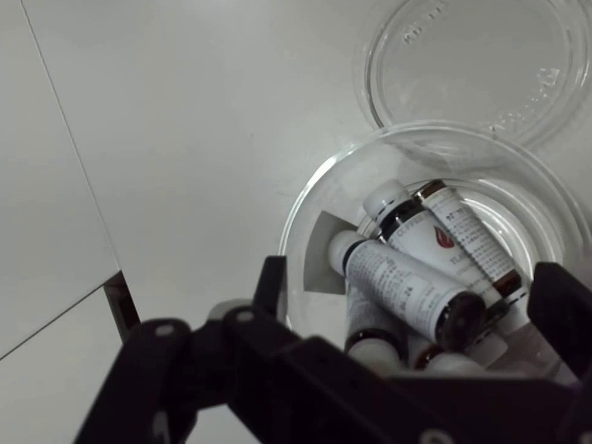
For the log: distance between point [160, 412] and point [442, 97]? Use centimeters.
22.1

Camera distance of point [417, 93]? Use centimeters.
25.4

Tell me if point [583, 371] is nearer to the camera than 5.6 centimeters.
No

